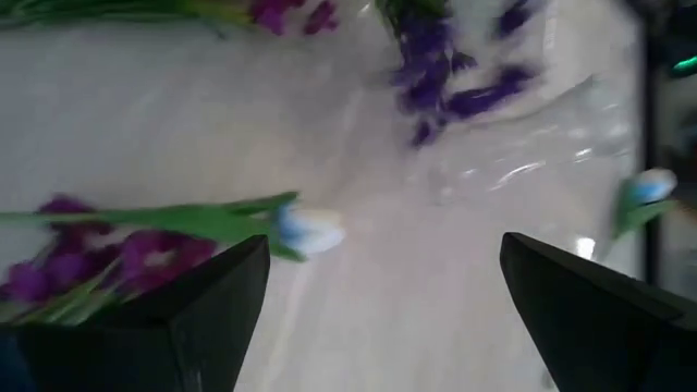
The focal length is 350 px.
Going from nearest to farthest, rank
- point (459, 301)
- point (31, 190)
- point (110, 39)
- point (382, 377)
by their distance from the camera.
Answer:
point (31, 190), point (110, 39), point (382, 377), point (459, 301)

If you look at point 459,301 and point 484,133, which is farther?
point 484,133

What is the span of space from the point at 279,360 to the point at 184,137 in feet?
0.507

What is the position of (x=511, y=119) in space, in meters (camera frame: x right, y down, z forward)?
(0.179, -0.082, 0.383)

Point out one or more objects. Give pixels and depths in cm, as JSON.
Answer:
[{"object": "white bud", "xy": [310, 231], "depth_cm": 22.0}]

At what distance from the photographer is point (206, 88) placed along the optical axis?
0.237 m

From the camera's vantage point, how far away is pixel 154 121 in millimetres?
218

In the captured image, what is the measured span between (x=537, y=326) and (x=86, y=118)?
0.241 metres

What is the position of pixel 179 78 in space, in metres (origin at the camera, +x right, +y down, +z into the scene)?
(-0.110, -0.076, 0.230)

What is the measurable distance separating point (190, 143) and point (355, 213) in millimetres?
126

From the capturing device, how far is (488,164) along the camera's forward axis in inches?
13.80

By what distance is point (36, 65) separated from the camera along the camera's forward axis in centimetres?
19.5

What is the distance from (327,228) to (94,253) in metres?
0.128

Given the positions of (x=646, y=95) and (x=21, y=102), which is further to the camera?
(x=646, y=95)

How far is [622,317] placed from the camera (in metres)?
0.065

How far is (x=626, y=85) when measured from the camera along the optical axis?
0.527 meters

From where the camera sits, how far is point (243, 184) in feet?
0.773

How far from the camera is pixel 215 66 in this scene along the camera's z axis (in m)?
0.242
